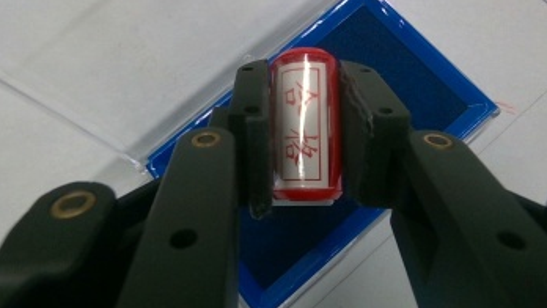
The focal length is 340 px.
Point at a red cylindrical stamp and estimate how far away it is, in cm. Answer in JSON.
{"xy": [304, 69], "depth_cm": 10.6}
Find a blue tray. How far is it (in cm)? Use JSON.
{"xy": [293, 242], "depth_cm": 14.0}
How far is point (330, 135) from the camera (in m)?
0.104
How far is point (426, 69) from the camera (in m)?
0.151
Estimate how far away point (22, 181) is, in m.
0.168
